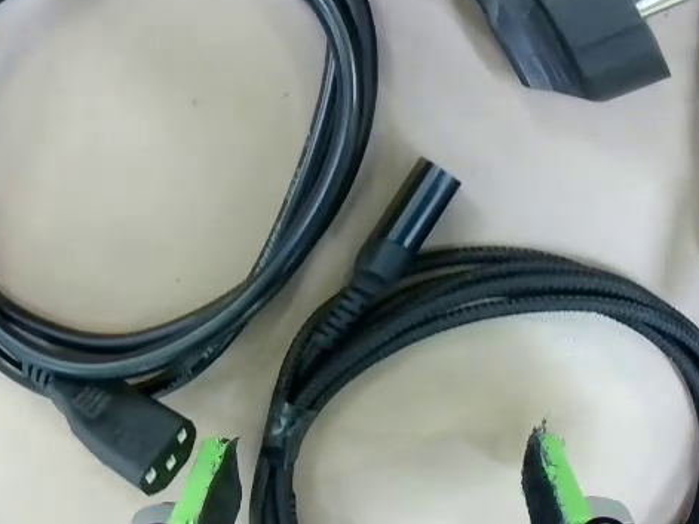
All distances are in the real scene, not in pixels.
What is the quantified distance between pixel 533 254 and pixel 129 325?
0.393 ft

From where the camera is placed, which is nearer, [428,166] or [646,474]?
[428,166]

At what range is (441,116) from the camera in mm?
137

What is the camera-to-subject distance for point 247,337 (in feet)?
0.50

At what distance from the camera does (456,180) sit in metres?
0.13

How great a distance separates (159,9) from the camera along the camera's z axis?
0.14 meters

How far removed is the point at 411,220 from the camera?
0.13 metres

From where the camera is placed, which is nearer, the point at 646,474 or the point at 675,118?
the point at 675,118

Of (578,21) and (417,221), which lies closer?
(578,21)

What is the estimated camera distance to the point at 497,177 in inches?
5.46

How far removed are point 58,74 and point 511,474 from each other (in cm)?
18.8

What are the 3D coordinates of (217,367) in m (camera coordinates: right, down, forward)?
(-0.040, 0.031, 0.155)

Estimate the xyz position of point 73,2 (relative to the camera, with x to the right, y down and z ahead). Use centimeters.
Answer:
(-8.5, -8.0, 13.6)

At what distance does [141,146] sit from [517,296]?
0.11 meters

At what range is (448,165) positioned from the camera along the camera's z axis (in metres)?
0.14

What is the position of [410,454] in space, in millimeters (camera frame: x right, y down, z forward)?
(18, 59, 156)

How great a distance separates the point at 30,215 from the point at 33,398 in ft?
0.21

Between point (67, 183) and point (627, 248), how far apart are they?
16.6 cm

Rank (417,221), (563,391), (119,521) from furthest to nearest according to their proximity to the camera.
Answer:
(119,521) → (563,391) → (417,221)

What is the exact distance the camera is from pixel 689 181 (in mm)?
134

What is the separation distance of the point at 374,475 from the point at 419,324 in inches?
2.18

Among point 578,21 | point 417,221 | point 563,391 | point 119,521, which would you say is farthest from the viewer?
point 119,521

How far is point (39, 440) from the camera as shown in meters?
0.17
